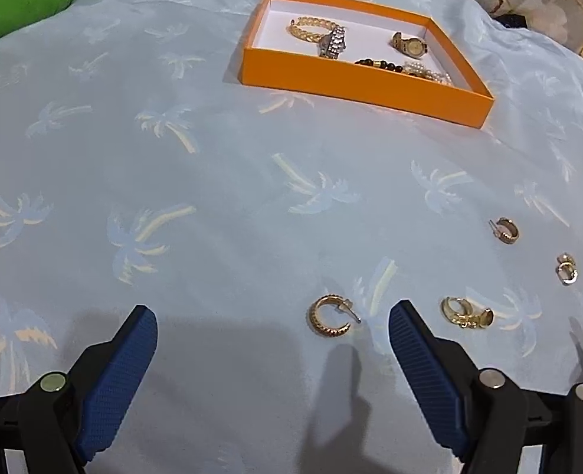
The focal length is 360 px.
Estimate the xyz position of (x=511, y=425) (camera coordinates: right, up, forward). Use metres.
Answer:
(0.046, -0.040, 0.058)

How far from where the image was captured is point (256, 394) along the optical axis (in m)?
0.121

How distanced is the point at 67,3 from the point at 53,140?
361 millimetres

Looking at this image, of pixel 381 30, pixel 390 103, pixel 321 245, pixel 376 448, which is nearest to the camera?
pixel 376 448

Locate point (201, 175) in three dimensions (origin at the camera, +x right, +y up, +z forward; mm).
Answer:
(-48, 33, 186)

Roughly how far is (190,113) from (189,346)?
0.157 metres

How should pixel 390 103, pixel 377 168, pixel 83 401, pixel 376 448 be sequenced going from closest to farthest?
pixel 83 401 → pixel 376 448 → pixel 377 168 → pixel 390 103

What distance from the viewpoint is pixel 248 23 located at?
0.340m

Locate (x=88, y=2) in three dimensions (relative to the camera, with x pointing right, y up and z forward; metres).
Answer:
(-0.253, 0.290, 0.330)

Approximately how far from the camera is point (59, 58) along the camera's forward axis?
25.8 centimetres

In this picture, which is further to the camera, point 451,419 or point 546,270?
point 546,270

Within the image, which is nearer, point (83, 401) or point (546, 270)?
point (83, 401)

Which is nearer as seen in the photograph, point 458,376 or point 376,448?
point 458,376

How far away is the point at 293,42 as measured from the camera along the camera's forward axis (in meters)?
0.320

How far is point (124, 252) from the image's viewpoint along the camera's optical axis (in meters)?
0.149

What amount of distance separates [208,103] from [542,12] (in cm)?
63.8

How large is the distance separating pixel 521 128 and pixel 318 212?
0.825ft

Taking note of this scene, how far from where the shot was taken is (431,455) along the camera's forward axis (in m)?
0.112

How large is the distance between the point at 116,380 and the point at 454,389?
8.3cm

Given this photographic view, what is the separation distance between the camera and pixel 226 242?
0.161m

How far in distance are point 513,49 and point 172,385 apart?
1.828ft

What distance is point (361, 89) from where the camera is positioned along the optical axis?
253mm

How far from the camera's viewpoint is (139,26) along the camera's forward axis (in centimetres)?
31.4
